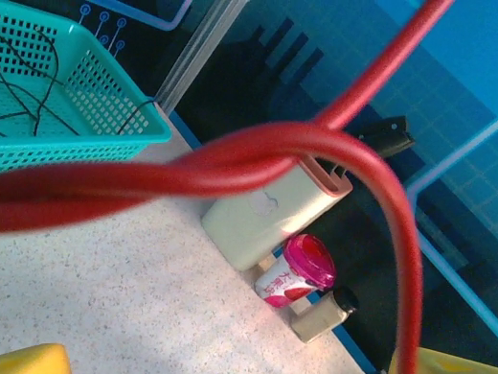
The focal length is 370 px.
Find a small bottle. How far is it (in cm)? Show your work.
Pixel: (324, 315)
Endpoints: (294, 331), (355, 295)
Span in pixels = sqrt((355 - 294)^2 + (331 - 295)^2) = 71 px
Physical span ≈ 11.4 cm
Depth = focal length * physical span / span in pixels = 370 * 11.4 / 71 = 59.4 cm
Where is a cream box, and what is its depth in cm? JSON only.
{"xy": [261, 216], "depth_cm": 56.2}
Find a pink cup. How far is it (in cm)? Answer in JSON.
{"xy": [300, 268], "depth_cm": 54.5}
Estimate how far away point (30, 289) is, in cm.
37.9
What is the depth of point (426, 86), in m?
0.585
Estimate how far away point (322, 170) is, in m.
0.548
